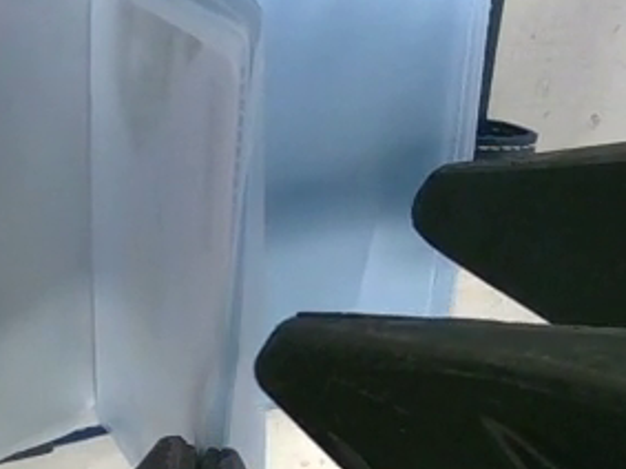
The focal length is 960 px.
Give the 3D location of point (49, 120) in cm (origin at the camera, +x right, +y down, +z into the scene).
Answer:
(-4.8, -2.1, 17.5)

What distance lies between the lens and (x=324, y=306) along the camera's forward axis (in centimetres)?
21.2

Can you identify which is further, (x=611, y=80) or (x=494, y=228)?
(x=611, y=80)

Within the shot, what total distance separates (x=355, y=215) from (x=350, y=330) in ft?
0.266

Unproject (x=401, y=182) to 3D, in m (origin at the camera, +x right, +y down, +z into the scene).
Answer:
(0.019, -0.011, 0.213)

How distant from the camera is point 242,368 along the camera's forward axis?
15.0 centimetres

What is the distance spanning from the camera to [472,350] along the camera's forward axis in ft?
0.393

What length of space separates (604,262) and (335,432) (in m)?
0.066

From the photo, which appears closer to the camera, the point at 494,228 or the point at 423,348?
the point at 423,348

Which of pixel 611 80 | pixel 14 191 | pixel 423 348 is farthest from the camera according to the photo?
pixel 611 80

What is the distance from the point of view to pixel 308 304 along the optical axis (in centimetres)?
21.0

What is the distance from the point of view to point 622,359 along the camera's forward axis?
0.361 feet

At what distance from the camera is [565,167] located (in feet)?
0.561

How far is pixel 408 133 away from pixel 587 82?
5.8 centimetres

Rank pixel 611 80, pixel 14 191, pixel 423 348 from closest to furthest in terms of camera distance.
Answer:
pixel 423 348 < pixel 14 191 < pixel 611 80

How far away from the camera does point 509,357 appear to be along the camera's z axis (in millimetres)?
116

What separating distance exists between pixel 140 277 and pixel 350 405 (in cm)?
5.5

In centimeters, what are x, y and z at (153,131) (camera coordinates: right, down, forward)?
(-2.6, -1.7, 15.9)

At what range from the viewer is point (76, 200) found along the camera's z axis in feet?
0.602

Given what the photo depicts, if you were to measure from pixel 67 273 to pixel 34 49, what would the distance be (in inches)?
1.71

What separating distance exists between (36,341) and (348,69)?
83 mm

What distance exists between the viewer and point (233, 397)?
0.491 feet

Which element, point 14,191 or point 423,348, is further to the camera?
point 14,191
